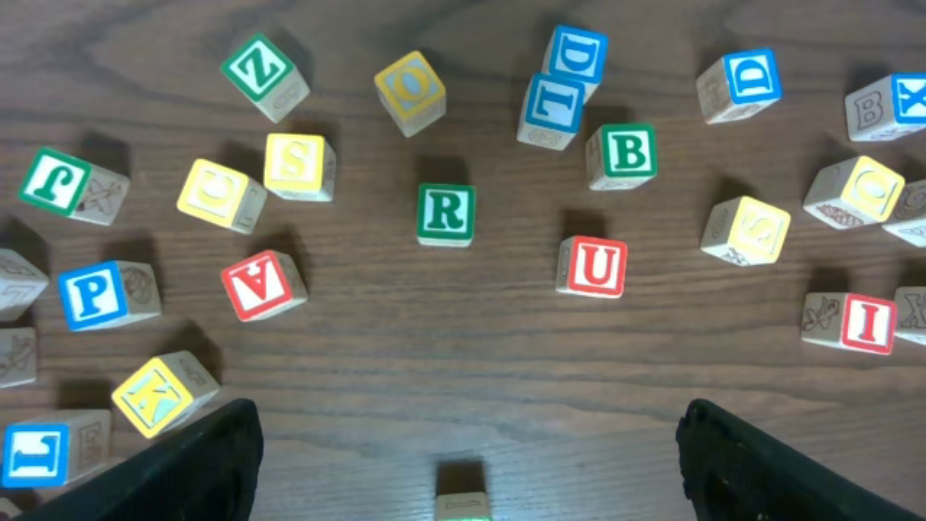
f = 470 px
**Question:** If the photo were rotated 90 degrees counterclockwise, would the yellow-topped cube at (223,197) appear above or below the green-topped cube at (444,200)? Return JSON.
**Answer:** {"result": "below"}

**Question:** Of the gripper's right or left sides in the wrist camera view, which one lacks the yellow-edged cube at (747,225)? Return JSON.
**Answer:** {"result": "left"}

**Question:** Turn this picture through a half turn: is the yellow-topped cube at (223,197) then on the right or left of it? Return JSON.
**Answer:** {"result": "right"}

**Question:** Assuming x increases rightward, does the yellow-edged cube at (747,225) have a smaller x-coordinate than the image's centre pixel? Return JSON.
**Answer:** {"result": "no"}

